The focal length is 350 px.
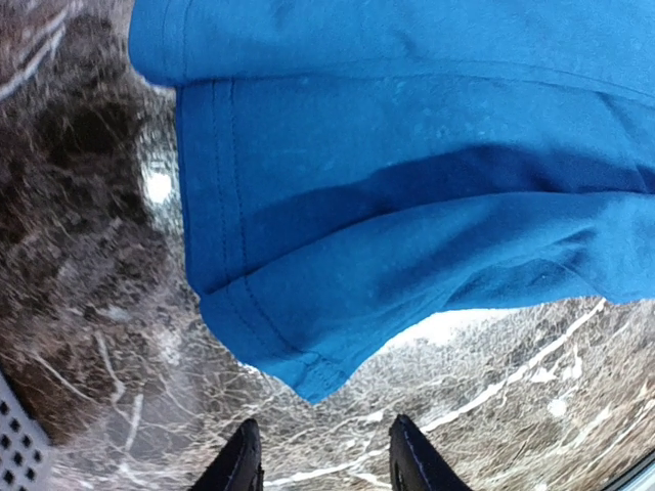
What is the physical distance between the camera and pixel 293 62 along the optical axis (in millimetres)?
106

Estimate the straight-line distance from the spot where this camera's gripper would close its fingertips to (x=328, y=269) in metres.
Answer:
0.05

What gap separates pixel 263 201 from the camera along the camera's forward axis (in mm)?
117

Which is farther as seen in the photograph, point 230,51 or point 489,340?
point 489,340

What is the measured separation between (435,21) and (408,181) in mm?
61

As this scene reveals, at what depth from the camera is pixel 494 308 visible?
133 millimetres

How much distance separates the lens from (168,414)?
13.8 centimetres

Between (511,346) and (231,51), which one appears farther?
(511,346)

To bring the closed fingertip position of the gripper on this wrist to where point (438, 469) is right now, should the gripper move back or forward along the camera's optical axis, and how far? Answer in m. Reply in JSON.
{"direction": "back", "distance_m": 0.030}

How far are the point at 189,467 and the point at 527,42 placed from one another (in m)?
0.25

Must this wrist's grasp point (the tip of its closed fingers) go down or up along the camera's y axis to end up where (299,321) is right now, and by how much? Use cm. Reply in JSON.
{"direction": "up", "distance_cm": 3.0}

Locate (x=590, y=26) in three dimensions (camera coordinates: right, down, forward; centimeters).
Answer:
(12.9, -10.5, 10.8)

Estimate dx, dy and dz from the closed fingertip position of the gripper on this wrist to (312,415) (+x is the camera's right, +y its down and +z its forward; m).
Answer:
(-0.005, 0.021, 0.052)

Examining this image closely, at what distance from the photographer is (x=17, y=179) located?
0.355 ft

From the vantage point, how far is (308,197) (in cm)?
11.8

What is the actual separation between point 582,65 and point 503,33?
0.05 metres

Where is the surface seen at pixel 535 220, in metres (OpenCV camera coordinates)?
(0.072, -0.009, 0.101)

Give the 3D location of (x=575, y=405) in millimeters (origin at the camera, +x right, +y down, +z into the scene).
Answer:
(163, 101, 166)

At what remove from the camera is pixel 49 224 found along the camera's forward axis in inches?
4.49

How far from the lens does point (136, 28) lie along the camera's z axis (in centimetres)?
9.8

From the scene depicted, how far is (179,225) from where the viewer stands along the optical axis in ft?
0.40

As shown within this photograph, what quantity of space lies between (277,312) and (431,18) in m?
0.12

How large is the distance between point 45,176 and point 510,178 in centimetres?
18.4

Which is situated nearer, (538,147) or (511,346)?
(538,147)

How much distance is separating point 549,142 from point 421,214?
0.07 metres
